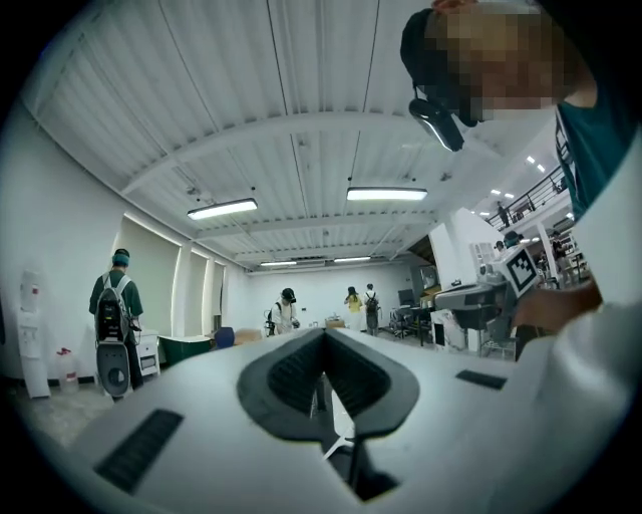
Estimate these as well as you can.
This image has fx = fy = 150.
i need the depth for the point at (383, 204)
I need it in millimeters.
2633
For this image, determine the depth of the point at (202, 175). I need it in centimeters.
157.0
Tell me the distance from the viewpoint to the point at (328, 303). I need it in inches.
180.5
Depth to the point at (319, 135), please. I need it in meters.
1.338
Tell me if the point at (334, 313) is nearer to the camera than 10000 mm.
Yep.
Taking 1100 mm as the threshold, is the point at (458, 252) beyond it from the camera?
Yep.
